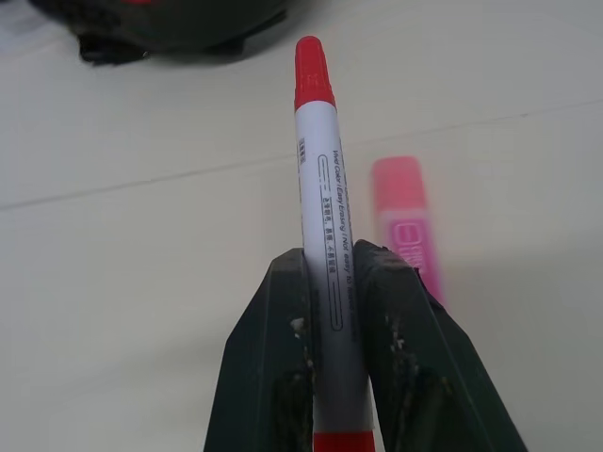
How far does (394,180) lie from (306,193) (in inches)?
4.10

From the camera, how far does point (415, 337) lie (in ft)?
0.201

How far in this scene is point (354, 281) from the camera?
0.088 m

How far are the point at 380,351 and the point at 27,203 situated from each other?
0.897 ft

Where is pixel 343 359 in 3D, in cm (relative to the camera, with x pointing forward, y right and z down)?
(8.0, 0.9, 2.8)

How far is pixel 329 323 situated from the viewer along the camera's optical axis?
3.25 inches

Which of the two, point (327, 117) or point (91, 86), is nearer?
point (327, 117)

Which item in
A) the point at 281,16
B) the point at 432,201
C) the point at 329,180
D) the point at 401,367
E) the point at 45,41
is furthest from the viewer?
the point at 45,41

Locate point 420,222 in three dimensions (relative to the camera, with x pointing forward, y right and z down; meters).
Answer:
(0.180, 0.058, -0.003)

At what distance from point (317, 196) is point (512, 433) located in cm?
6.6

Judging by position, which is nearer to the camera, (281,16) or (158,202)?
(158,202)

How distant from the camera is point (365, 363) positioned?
80 millimetres

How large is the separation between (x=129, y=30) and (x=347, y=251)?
0.264 m

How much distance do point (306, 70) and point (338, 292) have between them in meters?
0.078

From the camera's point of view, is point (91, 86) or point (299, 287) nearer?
point (299, 287)

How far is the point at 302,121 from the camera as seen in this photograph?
0.373 feet

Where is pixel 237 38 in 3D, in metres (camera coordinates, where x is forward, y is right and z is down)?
(0.270, -0.046, -0.140)

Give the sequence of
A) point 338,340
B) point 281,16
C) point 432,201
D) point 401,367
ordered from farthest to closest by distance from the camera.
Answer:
point 281,16, point 432,201, point 338,340, point 401,367

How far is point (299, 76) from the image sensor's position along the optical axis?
124 millimetres

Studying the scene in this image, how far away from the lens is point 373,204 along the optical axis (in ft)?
0.679

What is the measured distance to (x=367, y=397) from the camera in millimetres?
79

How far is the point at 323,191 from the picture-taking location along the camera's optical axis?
10.0 centimetres

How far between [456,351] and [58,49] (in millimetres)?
419
